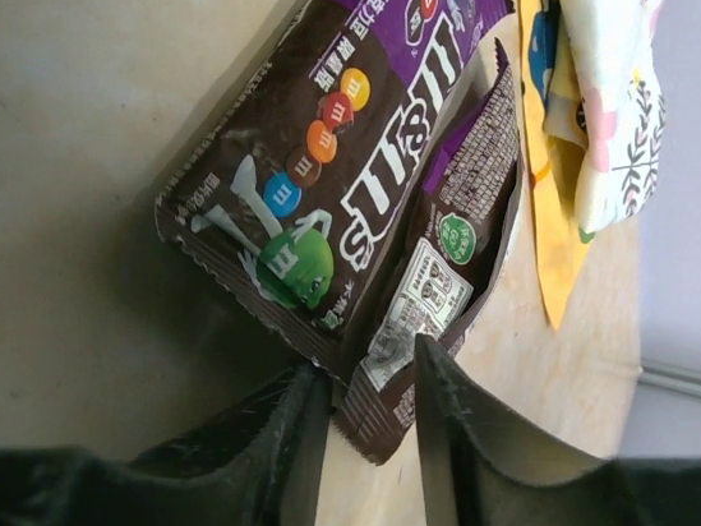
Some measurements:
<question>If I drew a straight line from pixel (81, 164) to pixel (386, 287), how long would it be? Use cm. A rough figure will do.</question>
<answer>8 centimetres</answer>
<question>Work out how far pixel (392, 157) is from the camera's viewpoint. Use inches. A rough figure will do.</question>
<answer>5 inches</answer>
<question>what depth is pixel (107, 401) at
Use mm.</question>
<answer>105 millimetres</answer>
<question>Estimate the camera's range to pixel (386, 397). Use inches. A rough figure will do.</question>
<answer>6 inches</answer>
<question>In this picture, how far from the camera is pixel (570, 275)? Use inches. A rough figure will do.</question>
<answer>13 inches</answer>
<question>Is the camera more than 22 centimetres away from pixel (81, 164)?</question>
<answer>No</answer>
